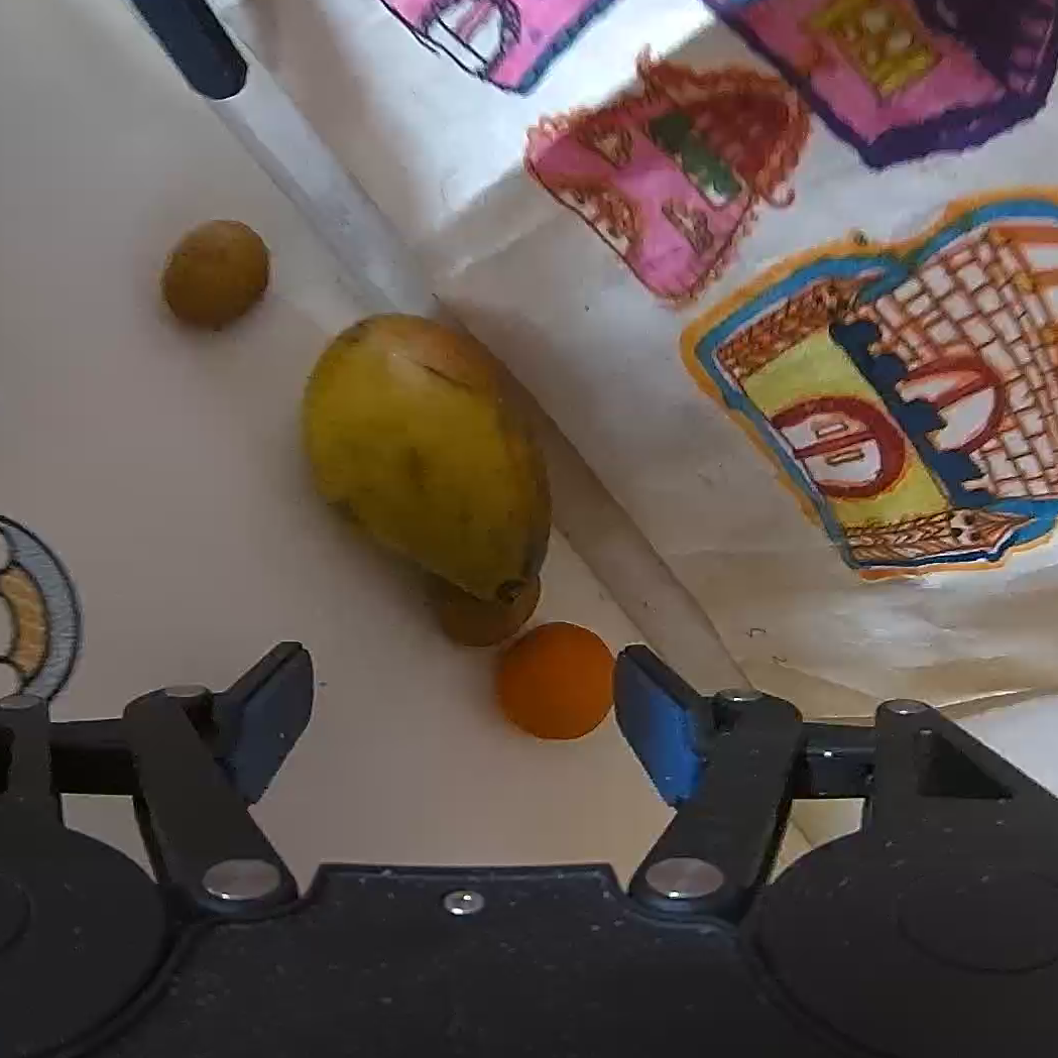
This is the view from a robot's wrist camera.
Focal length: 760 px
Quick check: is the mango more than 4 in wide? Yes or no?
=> no
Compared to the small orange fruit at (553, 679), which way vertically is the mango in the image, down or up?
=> up
